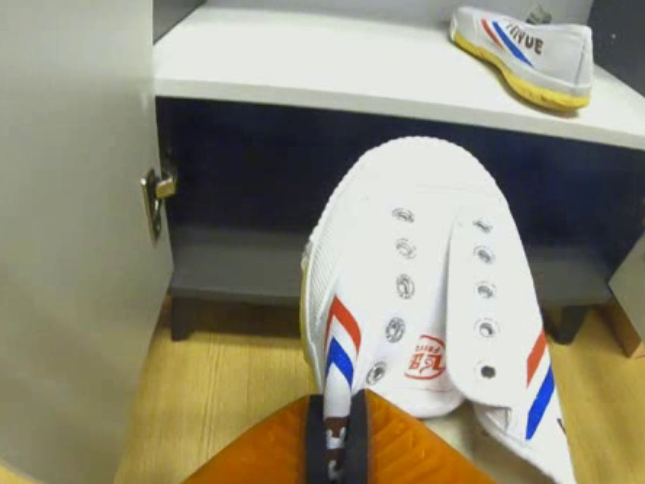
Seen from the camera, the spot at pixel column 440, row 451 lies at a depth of 10.5 cm.
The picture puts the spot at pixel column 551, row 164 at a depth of 49.4 cm.
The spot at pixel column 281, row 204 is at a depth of 47.7 cm.
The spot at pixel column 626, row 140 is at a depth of 29.1 cm.
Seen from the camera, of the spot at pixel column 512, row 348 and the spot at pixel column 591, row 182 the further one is the spot at pixel column 591, row 182.
